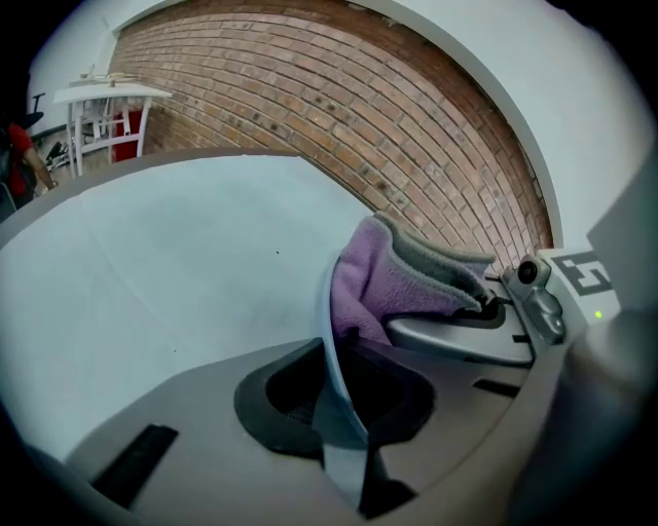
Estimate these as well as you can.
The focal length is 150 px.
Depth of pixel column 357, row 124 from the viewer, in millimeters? I'd say 446 mm.
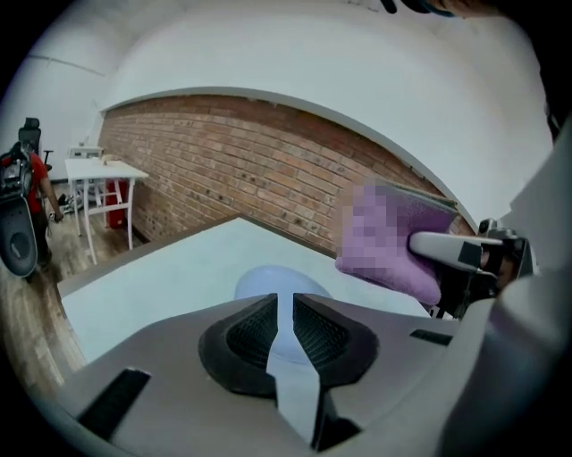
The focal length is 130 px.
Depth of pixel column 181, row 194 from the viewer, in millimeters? I'd say 816 mm.
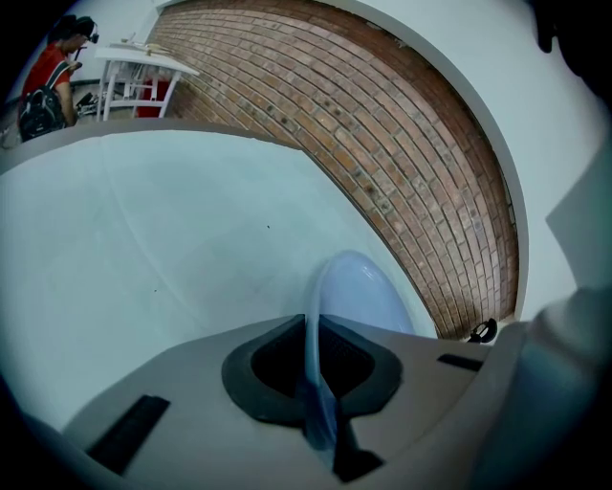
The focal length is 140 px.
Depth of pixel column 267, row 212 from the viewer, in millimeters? I'd say 165 mm.
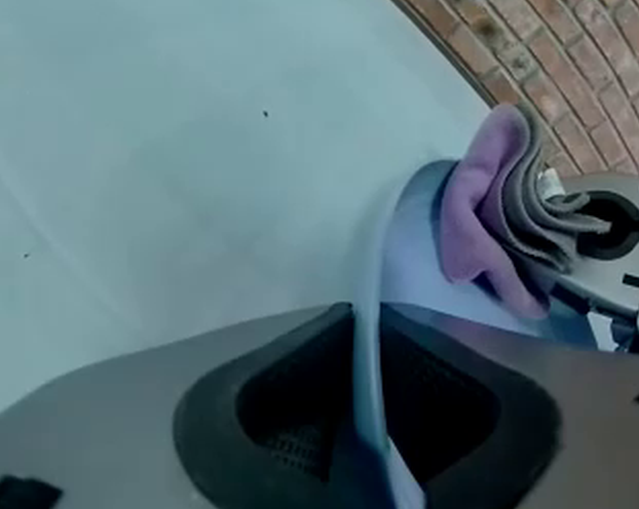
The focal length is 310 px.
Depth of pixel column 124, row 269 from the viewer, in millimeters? I'd say 90 mm.
